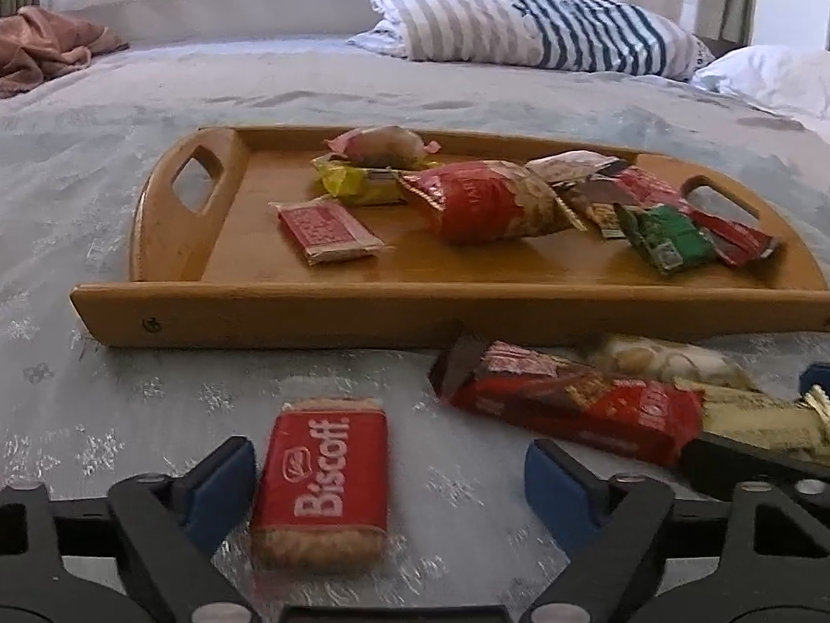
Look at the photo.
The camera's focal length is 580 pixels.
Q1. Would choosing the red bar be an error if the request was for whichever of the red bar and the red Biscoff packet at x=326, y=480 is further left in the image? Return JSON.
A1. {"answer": "yes"}

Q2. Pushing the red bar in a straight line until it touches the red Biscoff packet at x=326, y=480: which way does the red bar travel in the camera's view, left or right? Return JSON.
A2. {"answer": "left"}

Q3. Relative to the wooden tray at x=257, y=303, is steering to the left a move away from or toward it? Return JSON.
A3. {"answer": "toward"}

